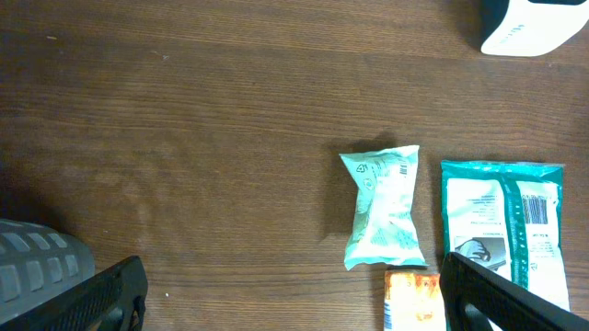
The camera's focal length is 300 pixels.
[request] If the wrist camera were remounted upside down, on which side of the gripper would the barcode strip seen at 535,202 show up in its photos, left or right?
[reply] left
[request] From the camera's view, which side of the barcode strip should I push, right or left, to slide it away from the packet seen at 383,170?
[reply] left
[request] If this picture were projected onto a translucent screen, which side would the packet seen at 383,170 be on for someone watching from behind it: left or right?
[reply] left
